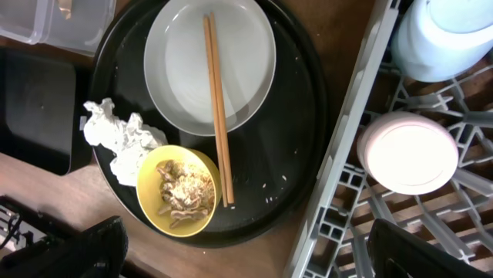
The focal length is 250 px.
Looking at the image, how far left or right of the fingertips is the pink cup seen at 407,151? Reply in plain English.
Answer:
Compared with the fingertips, the pink cup seen at 407,151 sits off to the side by 0.117 m right.
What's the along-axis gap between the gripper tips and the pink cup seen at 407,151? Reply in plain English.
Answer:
Ignoring sideways offset, the pink cup seen at 407,151 is ahead of the fingertips along the gripper's axis by 0.088 m.
